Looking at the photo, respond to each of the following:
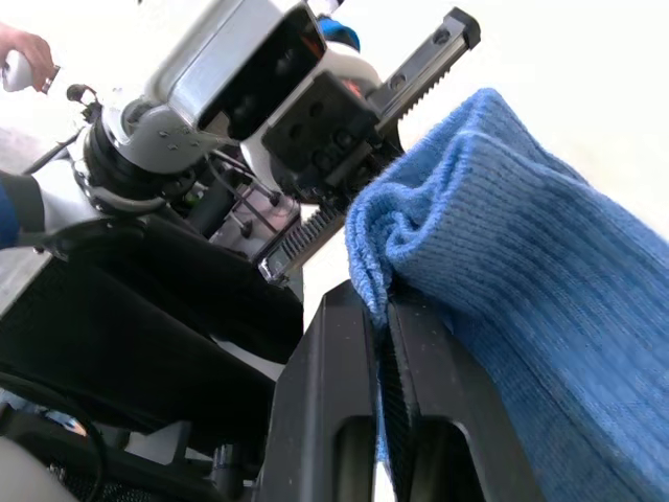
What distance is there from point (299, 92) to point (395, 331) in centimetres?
9.2

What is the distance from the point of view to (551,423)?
3.21 inches

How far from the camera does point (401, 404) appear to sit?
61 mm

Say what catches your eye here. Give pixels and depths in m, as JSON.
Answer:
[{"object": "blue socks", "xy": [503, 209], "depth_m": 0.077}]

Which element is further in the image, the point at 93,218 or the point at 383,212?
the point at 93,218

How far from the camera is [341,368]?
63mm

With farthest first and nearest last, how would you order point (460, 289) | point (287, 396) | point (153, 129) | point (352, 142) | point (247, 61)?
1. point (153, 129)
2. point (352, 142)
3. point (247, 61)
4. point (460, 289)
5. point (287, 396)

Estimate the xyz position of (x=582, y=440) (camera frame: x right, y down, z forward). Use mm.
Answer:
(48, 37, 77)

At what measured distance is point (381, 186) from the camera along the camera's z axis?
0.296ft

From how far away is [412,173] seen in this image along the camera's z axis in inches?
3.72

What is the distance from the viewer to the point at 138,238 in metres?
0.283

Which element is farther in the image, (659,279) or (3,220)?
(3,220)

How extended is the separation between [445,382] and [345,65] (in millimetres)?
116

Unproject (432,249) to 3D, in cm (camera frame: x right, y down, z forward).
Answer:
(1.8, 0.0, 7.7)

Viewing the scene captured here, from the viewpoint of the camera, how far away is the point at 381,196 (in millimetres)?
88

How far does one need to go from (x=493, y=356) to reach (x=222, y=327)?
854mm

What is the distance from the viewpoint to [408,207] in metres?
0.083

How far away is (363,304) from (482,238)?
0.026 metres
